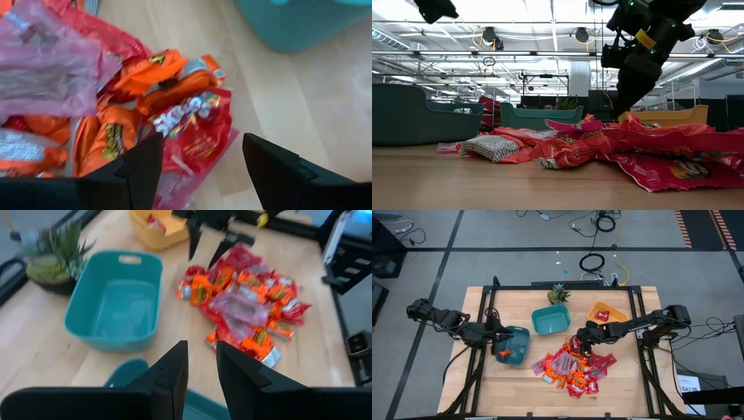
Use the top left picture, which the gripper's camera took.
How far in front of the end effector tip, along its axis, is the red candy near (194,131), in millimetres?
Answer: It's 19 mm.
